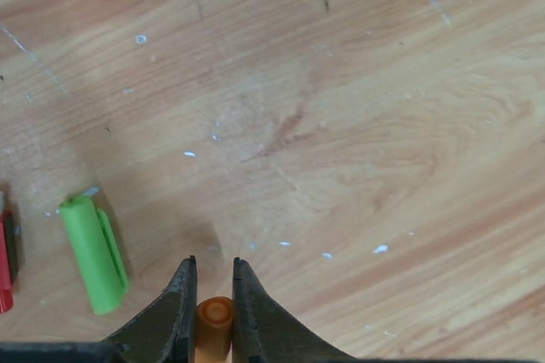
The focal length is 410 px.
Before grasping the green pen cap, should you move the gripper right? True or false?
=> False.
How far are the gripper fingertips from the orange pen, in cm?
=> 2.7cm.
